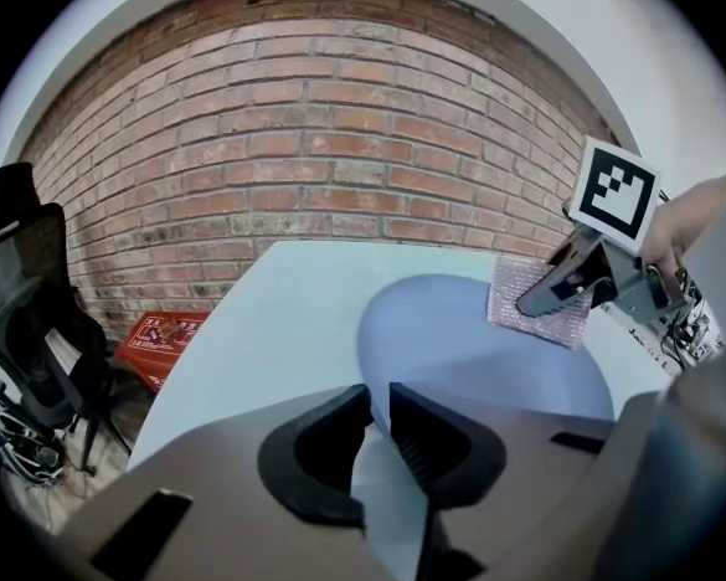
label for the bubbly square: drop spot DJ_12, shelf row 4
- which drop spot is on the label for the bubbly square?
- the drop spot is DJ_12.
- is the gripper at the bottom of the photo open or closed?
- it's almost closed, with just a small gap between the tips.
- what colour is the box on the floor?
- it's red.
- For this image, determine the depth of the point at (540, 303). Report lengths in centimetres. Round it. Answer in JSON.
- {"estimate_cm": 15}
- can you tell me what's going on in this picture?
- a gripper is facing a pale table with a flat rounded mat or plate on it, next to a brick wall. on the right, a hand is near a second gripper with a black and white marker, which is at a bubbly-looking square piece. there's also an office chair and a box on the floor to the left.
